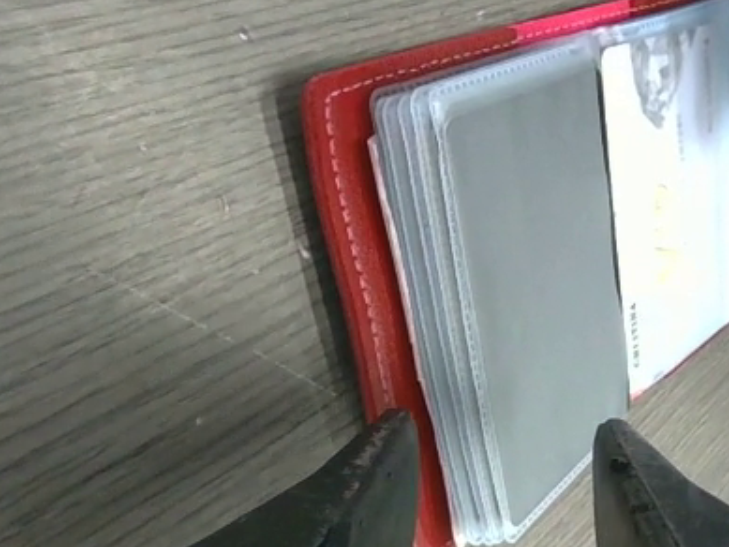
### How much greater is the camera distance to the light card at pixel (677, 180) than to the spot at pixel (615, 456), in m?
~0.092 m

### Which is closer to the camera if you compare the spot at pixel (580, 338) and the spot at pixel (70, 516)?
the spot at pixel (70, 516)

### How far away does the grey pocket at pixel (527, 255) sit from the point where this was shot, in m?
~0.154 m

